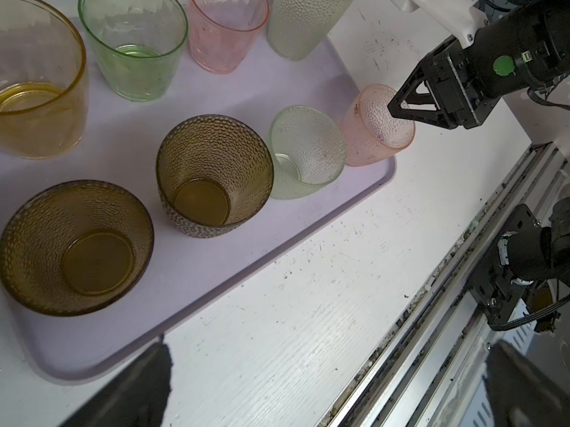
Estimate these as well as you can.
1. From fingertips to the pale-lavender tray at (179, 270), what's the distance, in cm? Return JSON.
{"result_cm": 22.3}
